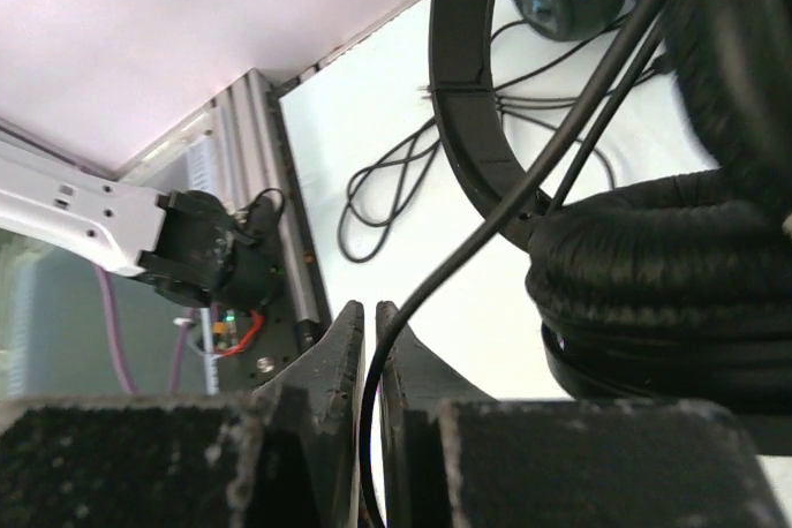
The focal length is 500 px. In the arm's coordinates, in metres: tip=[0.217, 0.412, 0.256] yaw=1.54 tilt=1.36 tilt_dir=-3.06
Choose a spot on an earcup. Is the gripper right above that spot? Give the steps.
Earcup: at (663, 259)
Where the gripper would land: (543, 410)
Offset right in the picture ≈ 0.077 m
Offset up in the picture ≈ -0.009 m, ignoring height (the point only appears above the landing spot because of the viewpoint)
Picture right, in the arm's axes = (cos(yaw), sin(yaw)) = (cos(1.54), sin(1.54)) = (0.031, 1.000)
Picture up, in the arm's axes = (-sin(yaw), cos(yaw)) = (-1.000, 0.031)
Move = offset right · picture right + offset up · picture up = 0.077 · (0.031, 1.000) + (-0.009) · (-1.000, 0.031) = (0.011, 0.077) m
New position = tip + move = (0.217, 0.412) + (0.011, 0.077) = (0.228, 0.489) m
Length of the move = √(0.011² + 0.077²) = 0.078 m
Lined up (within 0.02 m)? 0.078 ≥ 0.02, so no
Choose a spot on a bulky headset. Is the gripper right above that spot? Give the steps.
Bulky headset: at (691, 279)
Where the gripper would land: (543, 410)
Offset right in the picture ≈ 0.081 m
Offset up in the picture ≈ -0.013 m, ignoring height (the point only appears above the landing spot because of the viewpoint)
Picture right, in the arm's axes = (cos(yaw), sin(yaw)) = (cos(1.54), sin(1.54)) = (0.031, 1.000)
Picture up, in the arm's axes = (-sin(yaw), cos(yaw)) = (-1.000, 0.031)
Move = offset right · picture right + offset up · picture up = 0.081 · (0.031, 1.000) + (-0.013) · (-1.000, 0.031) = (0.016, 0.081) m
New position = tip + move = (0.217, 0.412) + (0.016, 0.081) = (0.233, 0.493) m
Length of the move = √(0.016² + 0.081²) = 0.083 m
Lined up (within 0.02 m)? 0.083 ≥ 0.02, so no
